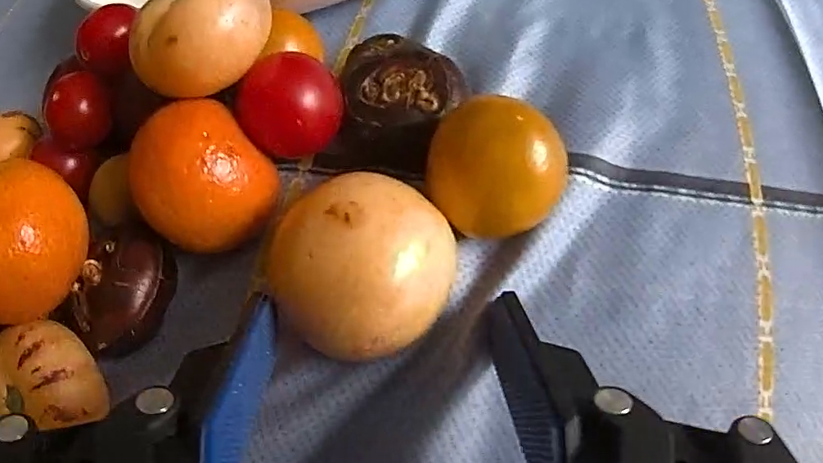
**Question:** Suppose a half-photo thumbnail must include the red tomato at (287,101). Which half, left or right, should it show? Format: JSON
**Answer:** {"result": "left"}

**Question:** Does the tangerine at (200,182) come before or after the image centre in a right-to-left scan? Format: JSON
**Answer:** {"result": "after"}

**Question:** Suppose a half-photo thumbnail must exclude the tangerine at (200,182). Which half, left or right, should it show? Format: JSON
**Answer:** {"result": "right"}

